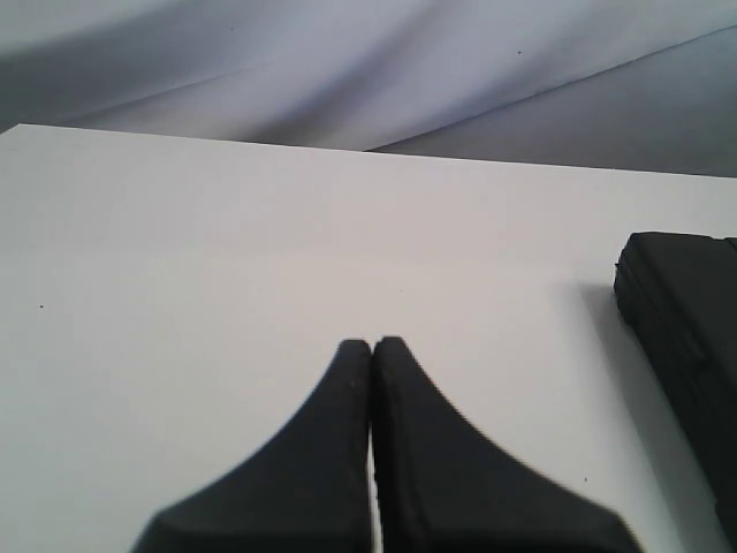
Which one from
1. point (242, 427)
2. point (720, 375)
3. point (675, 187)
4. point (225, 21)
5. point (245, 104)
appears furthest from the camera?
point (245, 104)

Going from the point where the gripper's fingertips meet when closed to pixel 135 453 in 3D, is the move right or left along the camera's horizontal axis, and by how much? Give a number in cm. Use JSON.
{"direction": "left", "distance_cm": 13.3}

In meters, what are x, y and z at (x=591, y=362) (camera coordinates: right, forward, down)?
(0.157, 0.398, 0.078)

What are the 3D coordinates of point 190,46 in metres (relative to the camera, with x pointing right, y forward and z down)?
(-0.275, 0.892, -0.319)

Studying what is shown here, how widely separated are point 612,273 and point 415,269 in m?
0.169

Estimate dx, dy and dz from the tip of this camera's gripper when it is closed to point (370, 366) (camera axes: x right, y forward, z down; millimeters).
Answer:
(-1, -19, -11)

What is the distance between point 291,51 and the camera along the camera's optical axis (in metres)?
0.885

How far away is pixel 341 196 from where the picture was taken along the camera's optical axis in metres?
0.598

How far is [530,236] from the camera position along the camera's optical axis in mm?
540

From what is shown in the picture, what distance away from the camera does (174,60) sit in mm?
905

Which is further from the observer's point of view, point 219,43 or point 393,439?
point 219,43

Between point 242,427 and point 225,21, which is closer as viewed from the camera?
point 242,427

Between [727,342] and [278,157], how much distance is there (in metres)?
0.498

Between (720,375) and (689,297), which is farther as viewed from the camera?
(689,297)

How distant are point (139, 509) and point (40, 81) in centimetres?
85.2

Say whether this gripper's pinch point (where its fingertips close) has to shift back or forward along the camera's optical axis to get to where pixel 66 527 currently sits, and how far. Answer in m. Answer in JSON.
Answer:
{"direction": "forward", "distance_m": 0.166}

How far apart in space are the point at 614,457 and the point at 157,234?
40.9 centimetres

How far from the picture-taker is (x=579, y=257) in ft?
1.685

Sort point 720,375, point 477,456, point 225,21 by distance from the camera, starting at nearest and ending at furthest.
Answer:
1. point 477,456
2. point 720,375
3. point 225,21

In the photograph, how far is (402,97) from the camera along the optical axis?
918 millimetres

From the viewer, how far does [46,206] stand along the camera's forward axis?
21.98 inches

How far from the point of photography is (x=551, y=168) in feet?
2.218

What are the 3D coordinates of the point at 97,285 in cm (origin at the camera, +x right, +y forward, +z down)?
(-21.5, 45.6, 2.7)

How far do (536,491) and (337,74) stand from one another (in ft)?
2.937

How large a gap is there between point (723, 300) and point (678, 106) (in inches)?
25.40

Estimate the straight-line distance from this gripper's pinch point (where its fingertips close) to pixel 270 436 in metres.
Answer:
0.238

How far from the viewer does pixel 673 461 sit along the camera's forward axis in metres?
0.331
